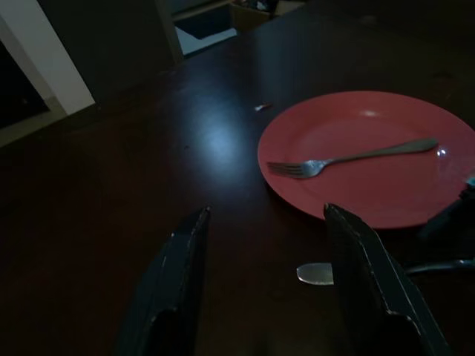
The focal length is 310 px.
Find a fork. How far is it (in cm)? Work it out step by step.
Location: (349, 157)
Opposite edges: (274, 172), (436, 147)
Apparent span = sqrt((436 - 274)^2 + (172 - 147)^2) = 164 px
Real span: about 15.8 cm
Distance = focal length * real span / apparent span = 310 * 15.8 / 164 = 29.9 cm
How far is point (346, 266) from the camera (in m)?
0.089
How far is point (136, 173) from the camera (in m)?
0.360
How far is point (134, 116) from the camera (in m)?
0.474
